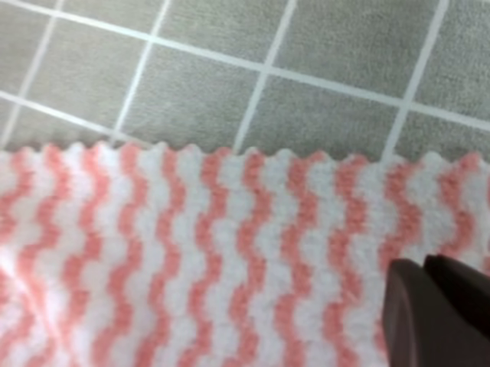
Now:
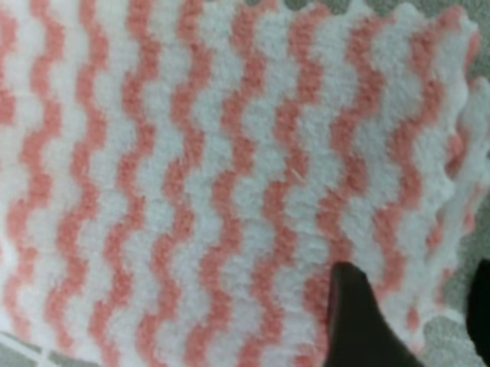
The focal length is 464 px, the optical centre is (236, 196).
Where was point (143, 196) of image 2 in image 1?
[211, 321]
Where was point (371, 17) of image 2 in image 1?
[403, 163]
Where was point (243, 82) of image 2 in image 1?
[299, 217]
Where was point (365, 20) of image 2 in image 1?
[398, 166]
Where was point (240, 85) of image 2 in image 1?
[296, 219]
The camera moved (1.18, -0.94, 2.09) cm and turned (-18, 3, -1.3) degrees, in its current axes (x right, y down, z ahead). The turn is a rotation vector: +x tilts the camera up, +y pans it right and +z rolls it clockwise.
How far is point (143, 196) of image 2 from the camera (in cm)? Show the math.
Same point in image 1: (211, 321)
Lens distortion: small
With the camera's turn undone = (211, 321) rotated by (18, -3, 1.3) degrees = (186, 172)
Parallax in x = 186 - 143 = 43 px
Pixels from centre = 186 - 236 = -50 px
Depth = (focal length * move right - pixels from centre * move ahead) / parallax = (464 * 1.18 - (-50) * 2.09) / 43 = (547.52 - (-104.5)) / 43 = 652.02 / 43 = 15.2 cm
